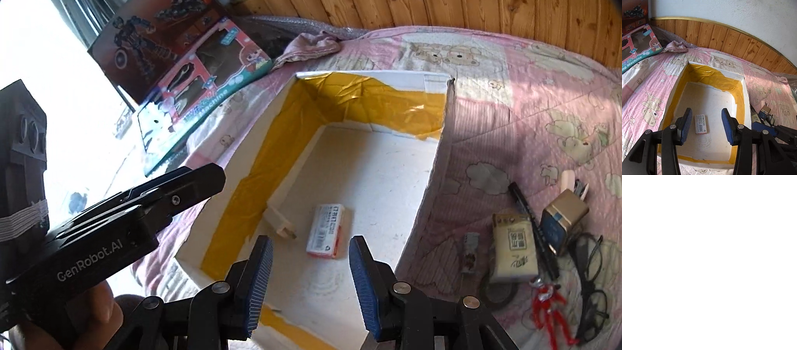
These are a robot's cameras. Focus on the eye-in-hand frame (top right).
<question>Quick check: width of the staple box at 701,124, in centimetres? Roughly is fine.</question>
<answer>Something like 4 centimetres.</answer>
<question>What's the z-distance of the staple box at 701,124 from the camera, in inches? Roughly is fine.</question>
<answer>It's 11 inches away.</answer>
